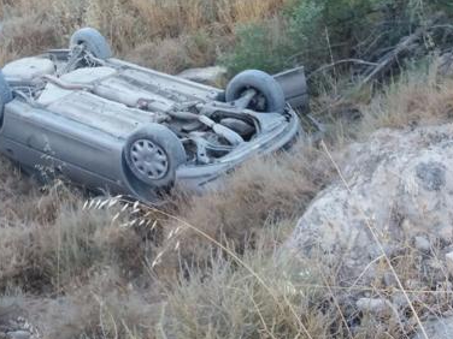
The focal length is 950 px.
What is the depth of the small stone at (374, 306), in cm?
413.3
